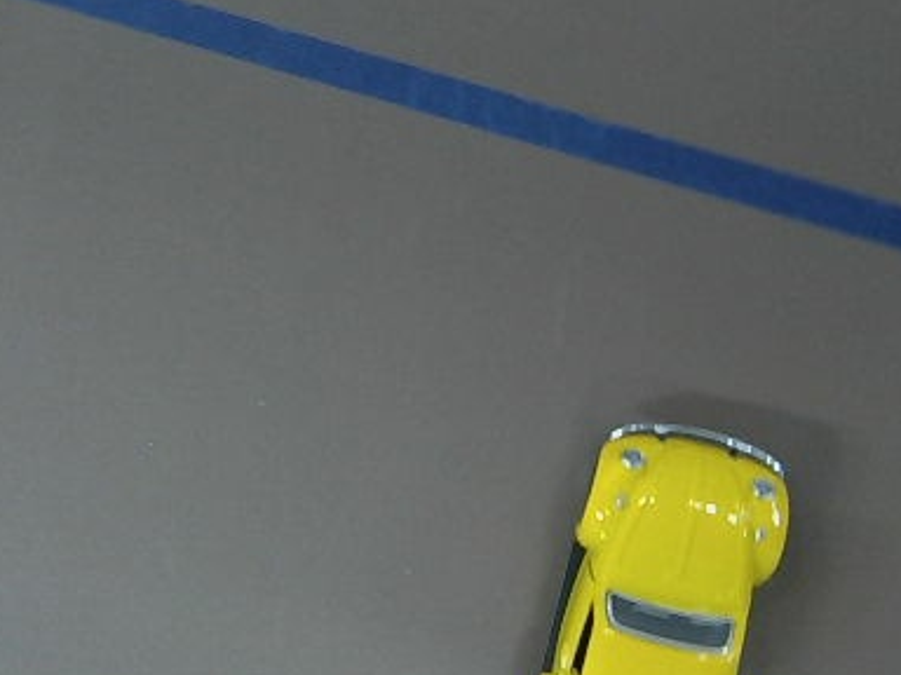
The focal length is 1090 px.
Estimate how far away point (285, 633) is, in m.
0.307
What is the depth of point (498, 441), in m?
0.292
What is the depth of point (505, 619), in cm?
29.9
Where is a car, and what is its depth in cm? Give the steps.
Pixel: (681, 530)
Edge pixels: (558, 603), (740, 658)
Span in the image = sqrt((740 - 558)**2 + (658 - 603)**2) = 190 px
Real span ~ 4.7 cm
Depth = focal length * real span / span in the image = 1090 * 4.7 / 190 = 27.0 cm
